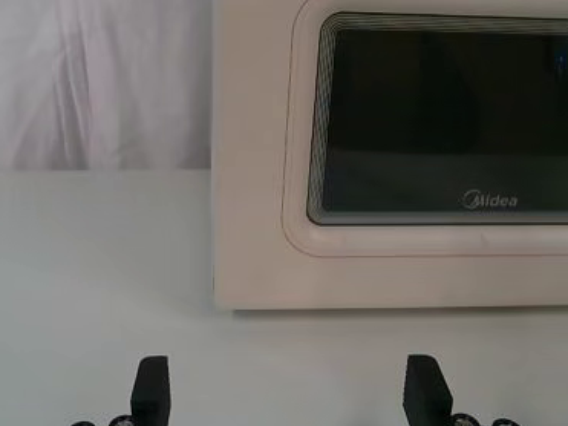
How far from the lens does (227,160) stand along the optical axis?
336mm

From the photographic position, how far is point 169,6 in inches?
24.42

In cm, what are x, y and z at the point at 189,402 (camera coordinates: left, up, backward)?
(5.3, -10.4, -34.1)

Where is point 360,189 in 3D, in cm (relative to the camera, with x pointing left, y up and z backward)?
(-4.4, 1.4, -36.1)

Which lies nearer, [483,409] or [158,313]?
[483,409]

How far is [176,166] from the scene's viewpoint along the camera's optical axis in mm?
700

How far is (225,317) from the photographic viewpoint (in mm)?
409

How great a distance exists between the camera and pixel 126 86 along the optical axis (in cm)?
65.1

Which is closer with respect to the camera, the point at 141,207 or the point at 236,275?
the point at 236,275

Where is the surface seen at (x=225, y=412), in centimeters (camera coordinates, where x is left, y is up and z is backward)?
(3.2, -10.8, -33.6)

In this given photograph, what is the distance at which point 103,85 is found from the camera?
2.119 ft

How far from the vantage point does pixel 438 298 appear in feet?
1.316

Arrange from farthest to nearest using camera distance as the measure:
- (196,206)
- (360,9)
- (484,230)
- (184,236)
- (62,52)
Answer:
(62,52) > (196,206) > (184,236) > (484,230) > (360,9)

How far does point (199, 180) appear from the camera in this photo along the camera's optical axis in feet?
2.007

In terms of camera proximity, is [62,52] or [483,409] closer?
[483,409]

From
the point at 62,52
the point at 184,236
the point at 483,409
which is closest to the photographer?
the point at 483,409

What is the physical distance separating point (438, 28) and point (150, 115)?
0.420 m

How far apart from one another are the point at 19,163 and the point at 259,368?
441 millimetres

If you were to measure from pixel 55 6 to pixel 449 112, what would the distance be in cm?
44.6

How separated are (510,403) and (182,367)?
0.610 ft

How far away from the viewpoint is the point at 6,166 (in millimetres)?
668

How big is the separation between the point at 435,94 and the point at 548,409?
18.3 centimetres

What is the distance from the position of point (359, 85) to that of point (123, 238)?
0.260 meters
